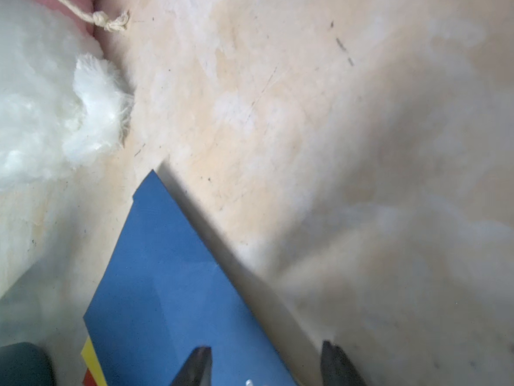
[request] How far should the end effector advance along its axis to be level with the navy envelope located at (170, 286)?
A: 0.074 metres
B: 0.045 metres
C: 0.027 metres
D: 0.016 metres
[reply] B
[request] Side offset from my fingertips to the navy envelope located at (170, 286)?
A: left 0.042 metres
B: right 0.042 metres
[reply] A
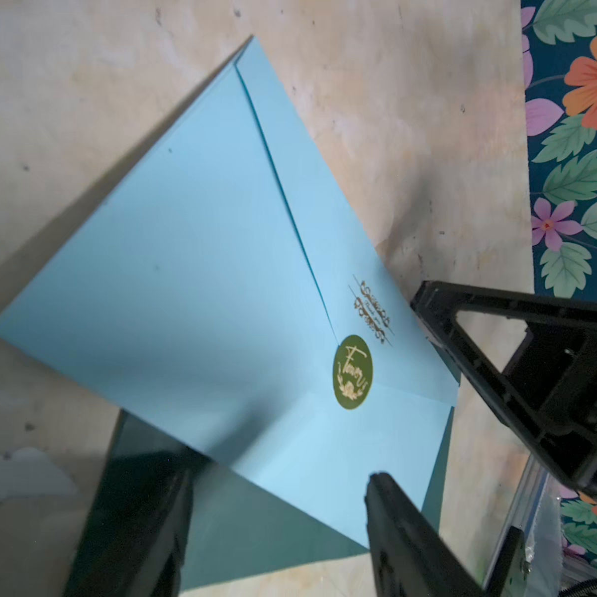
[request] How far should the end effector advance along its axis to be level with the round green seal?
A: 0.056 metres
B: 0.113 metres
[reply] A
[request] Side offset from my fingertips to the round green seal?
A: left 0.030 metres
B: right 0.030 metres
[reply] B
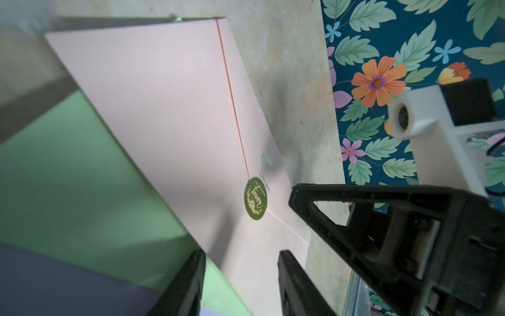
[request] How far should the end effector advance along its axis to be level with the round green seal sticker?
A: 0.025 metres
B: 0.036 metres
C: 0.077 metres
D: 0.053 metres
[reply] D
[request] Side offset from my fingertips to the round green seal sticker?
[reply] Right 0.009 metres.
